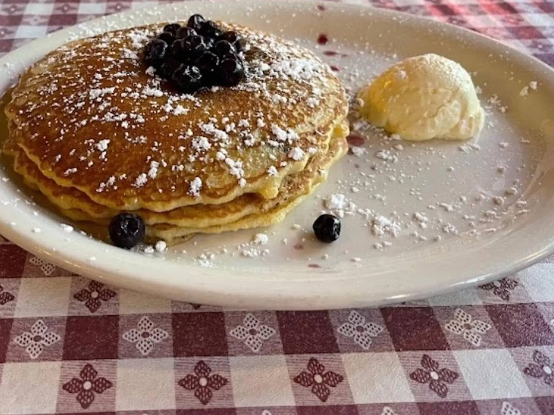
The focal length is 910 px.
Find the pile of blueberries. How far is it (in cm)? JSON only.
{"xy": [196, 55], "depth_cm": 39.5}
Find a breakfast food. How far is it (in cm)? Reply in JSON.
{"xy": [177, 128], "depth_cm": 37.3}
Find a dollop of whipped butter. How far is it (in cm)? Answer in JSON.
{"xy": [423, 99], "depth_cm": 42.9}
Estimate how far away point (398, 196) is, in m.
0.392
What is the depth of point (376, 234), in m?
0.369
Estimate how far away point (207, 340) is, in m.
0.331
